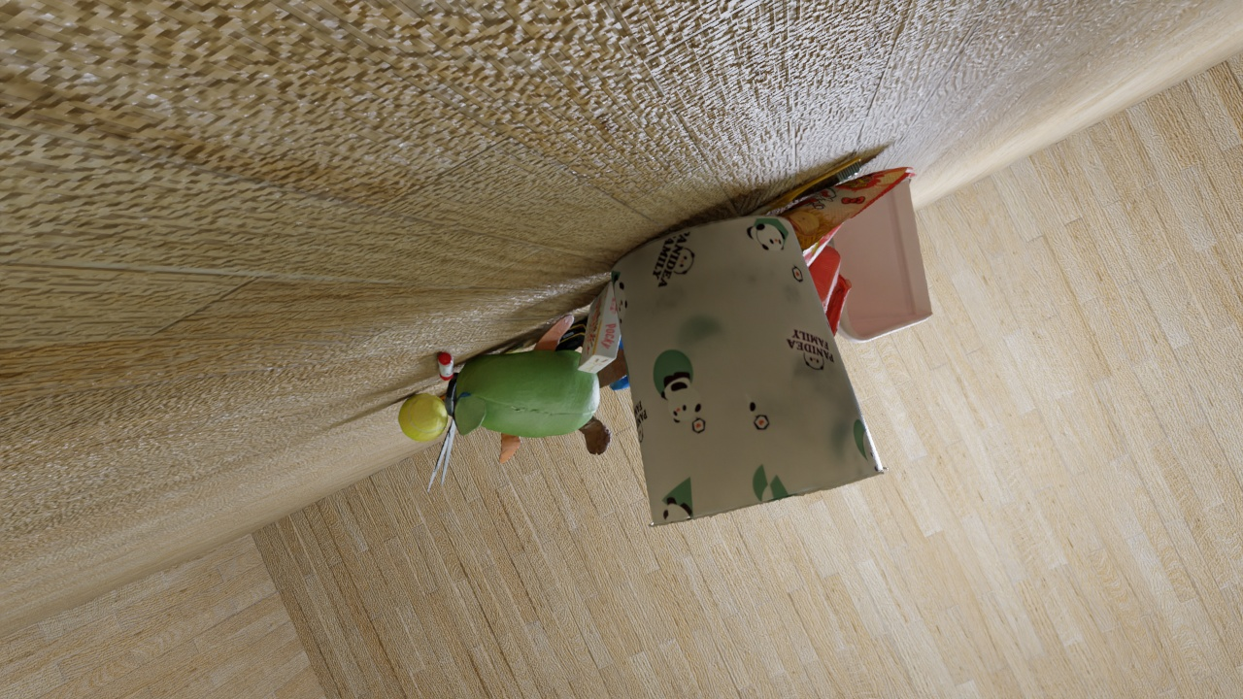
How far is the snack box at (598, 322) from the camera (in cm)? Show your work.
Edge pixels: (613, 282), (594, 373)
Physical span across the view ≈ 10.8 cm
Span in the image = √((613 - 594)² + (373 - 282)²) = 93 px
Focal length ≈ 890 px
Distance from the camera = focal length · physical span / span in the image = 890 · 10.8 / 93 = 103.4 cm
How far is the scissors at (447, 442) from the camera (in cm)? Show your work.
Edge pixels: (453, 373), (431, 489)
Physical span across the view ≈ 15.5 cm
Span in the image = √((453 - 431)² + (489 - 373)²) = 118 px
Distance from the camera = focal length · physical span / span in the image = 890 · 15.5 / 118 = 116.9 cm
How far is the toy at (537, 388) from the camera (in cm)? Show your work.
Edge pixels: (450, 380), (620, 379)
Physical span across the view ≈ 21.6 cm
Span in the image = √((620 - 450)² + (380 - 379)²) = 170 px
Distance from the camera = focal length · physical span / span in the image = 890 · 21.6 / 170 = 113.1 cm
